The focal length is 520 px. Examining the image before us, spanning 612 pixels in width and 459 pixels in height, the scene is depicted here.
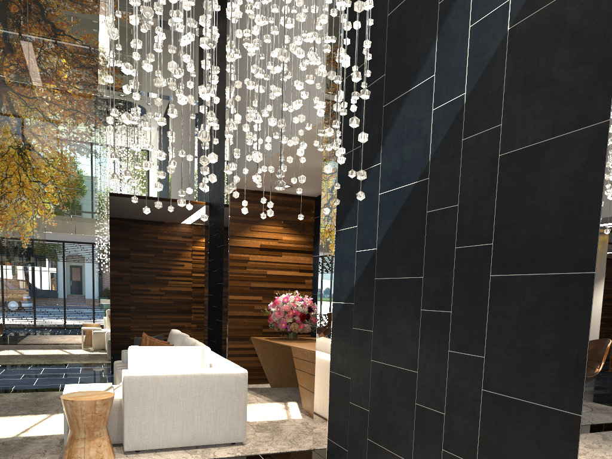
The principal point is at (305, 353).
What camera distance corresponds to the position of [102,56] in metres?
6.78

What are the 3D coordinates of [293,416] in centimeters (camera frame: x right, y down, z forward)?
(-14, 70, 573)

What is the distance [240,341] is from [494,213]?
538 centimetres

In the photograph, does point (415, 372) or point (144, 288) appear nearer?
point (415, 372)

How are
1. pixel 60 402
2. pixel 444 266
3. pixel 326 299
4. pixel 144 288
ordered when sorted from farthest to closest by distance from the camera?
pixel 144 288, pixel 60 402, pixel 326 299, pixel 444 266

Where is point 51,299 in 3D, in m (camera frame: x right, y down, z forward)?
(-3.81, -0.80, 7.72)

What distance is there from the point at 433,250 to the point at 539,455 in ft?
4.13

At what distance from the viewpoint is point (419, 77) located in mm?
2999

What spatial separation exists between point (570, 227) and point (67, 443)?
3660 millimetres

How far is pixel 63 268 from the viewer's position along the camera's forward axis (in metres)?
7.73

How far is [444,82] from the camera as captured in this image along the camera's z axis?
279 cm

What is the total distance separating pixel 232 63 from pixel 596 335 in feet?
21.8

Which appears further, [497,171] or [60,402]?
[60,402]

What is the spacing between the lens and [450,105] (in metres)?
2.74

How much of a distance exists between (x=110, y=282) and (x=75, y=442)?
749cm

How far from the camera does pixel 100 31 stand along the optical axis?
6745 mm

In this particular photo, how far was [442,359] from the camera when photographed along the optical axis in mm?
2832

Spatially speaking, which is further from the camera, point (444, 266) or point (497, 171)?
point (444, 266)

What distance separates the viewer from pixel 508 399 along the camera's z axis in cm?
238

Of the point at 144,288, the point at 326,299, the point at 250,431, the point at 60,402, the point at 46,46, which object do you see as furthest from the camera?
the point at 144,288

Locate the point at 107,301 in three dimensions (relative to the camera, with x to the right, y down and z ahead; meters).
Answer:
(-3.09, -0.81, 8.01)

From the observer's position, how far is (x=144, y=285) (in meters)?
11.0

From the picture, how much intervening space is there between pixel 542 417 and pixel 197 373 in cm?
288
